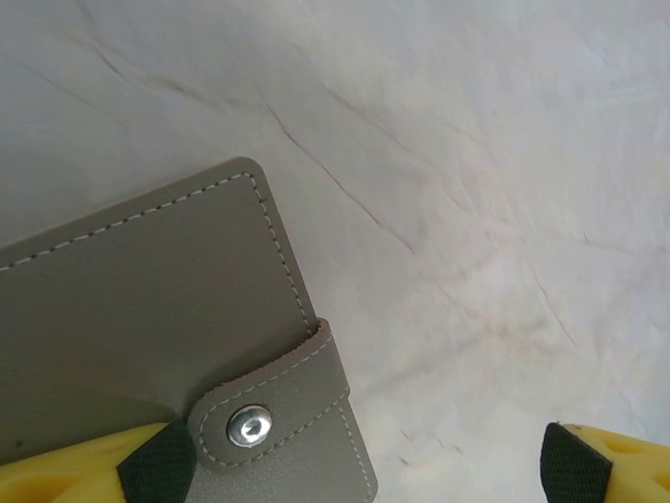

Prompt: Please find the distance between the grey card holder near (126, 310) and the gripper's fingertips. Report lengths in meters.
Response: around 0.054 m

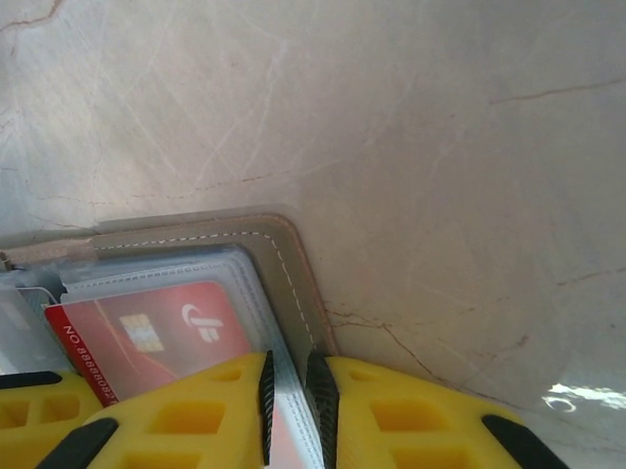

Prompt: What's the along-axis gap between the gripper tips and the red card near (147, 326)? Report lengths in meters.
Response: around 0.013 m

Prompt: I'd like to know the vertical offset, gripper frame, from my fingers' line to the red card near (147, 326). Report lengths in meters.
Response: 0.002 m up

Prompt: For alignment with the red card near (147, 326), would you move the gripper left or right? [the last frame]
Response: left

